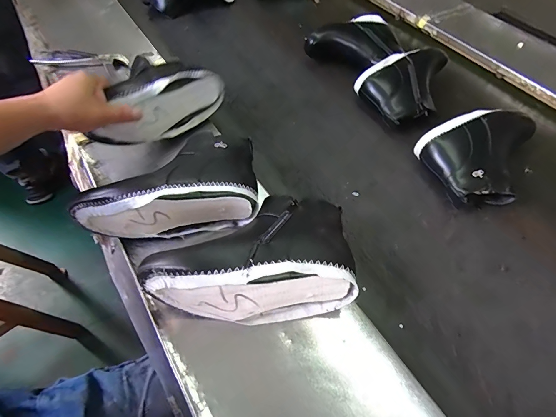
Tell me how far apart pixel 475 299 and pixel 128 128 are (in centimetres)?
57.1

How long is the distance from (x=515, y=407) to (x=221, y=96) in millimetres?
617

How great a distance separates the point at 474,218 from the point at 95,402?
645 mm

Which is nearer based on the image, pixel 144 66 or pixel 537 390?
pixel 537 390

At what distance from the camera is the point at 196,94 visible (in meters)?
0.559

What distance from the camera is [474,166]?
53.3cm

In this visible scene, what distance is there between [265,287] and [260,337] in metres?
0.074

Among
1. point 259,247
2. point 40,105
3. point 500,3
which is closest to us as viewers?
point 259,247

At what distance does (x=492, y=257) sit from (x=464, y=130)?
21.7 cm

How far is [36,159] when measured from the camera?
1387 millimetres

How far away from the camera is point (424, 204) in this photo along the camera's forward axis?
55.7 centimetres

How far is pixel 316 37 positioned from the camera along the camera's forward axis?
2.397 feet

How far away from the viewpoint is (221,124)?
63.6cm

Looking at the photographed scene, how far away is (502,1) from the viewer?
82.70 inches

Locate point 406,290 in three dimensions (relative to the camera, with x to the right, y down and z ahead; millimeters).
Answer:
(185, 118, 469)

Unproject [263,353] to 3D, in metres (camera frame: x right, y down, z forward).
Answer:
(-0.017, 0.169, 0.380)

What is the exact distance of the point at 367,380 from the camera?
0.366m

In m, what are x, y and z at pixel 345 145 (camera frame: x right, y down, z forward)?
(0.129, -0.120, 0.625)

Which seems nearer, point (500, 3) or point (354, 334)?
point (354, 334)

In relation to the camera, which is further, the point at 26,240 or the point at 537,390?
the point at 26,240

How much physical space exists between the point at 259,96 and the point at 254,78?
4.7 centimetres

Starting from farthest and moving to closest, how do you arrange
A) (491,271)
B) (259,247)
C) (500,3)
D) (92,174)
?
1. (500,3)
2. (92,174)
3. (491,271)
4. (259,247)

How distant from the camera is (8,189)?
1229 mm
